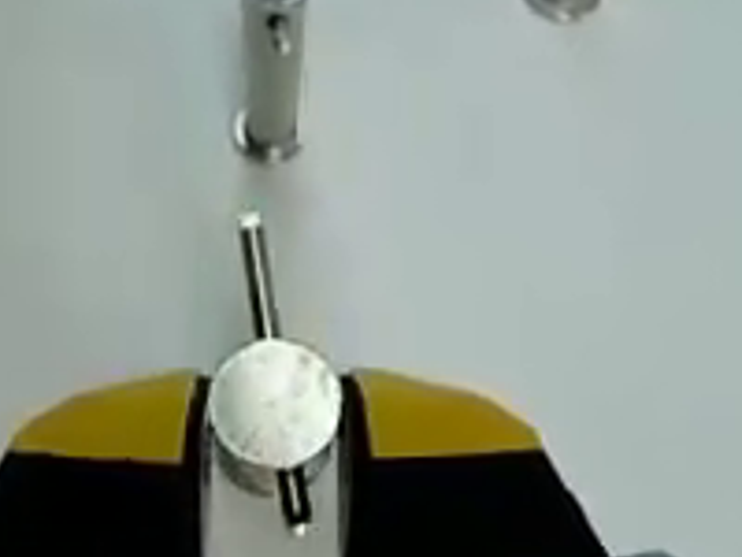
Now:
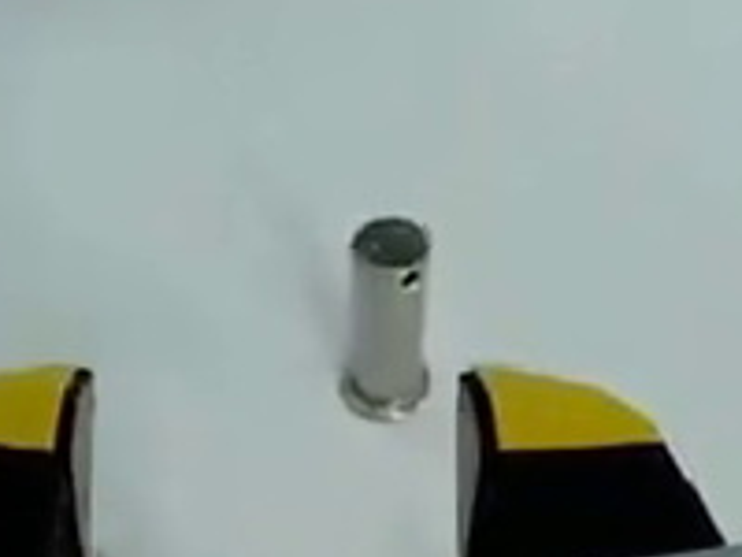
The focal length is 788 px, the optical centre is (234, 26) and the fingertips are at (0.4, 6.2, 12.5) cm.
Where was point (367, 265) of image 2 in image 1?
out of view
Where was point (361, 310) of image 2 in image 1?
out of view
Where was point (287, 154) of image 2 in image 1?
out of view
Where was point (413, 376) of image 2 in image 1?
out of view
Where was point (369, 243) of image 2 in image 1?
out of view
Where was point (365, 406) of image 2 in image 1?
[542, 2]
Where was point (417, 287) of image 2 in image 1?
out of view
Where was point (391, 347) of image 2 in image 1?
out of view
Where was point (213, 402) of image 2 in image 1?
out of view
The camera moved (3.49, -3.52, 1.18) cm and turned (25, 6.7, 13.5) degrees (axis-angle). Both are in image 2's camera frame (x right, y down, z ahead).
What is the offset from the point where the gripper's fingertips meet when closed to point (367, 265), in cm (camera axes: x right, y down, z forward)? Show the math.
In image 1: out of view, so can't triangulate
Depth by eye ≈ 18.2 cm
Right of the camera ≈ 3.2 cm
Down from the camera ≈ 5.8 cm
From the fingertips = (right, down, depth) - fingertips = (3.2, 5.8, 18.2) - (0.4, 6.2, 12.5) = (2.8, -0.4, 5.7) cm
Would the fingertips close on that exact spot? no
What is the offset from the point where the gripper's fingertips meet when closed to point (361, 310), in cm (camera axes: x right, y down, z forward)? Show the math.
In image 1: out of view, so can't triangulate
Depth by eye ≈ 19.1 cm
Right of the camera ≈ 3.3 cm
Down from the camera ≈ 7.3 cm
From the fingertips = (right, down, depth) - fingertips = (3.3, 7.3, 19.1) - (0.4, 6.2, 12.5) = (2.9, 1.1, 6.6) cm
Would the fingertips close on that exact spot? no
